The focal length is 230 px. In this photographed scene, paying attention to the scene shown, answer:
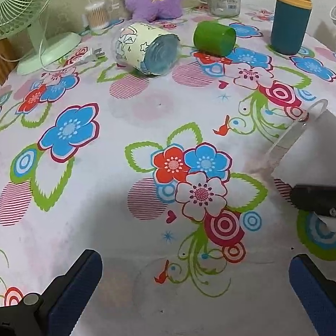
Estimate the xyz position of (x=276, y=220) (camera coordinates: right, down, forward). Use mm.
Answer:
(83, 40, 155)

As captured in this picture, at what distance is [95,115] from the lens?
10.05 inches

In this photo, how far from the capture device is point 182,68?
293 millimetres

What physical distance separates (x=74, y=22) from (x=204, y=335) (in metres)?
0.68

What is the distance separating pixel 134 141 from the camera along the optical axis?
0.22 m

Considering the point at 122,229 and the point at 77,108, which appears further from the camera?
the point at 77,108

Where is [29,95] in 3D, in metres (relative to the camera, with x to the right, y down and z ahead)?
(-0.250, -0.132, 0.332)

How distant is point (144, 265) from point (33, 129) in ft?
0.79

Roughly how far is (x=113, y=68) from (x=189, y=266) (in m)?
0.30

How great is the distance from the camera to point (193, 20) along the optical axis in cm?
43.0

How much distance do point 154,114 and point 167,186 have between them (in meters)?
0.09

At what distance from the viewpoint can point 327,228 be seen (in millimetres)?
142

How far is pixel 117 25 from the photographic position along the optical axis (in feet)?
1.57

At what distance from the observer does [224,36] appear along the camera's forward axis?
27.5 centimetres

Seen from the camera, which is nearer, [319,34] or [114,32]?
[114,32]

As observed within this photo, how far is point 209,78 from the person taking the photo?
270 mm

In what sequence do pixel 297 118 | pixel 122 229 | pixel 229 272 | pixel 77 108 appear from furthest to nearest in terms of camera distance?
pixel 77 108
pixel 297 118
pixel 122 229
pixel 229 272
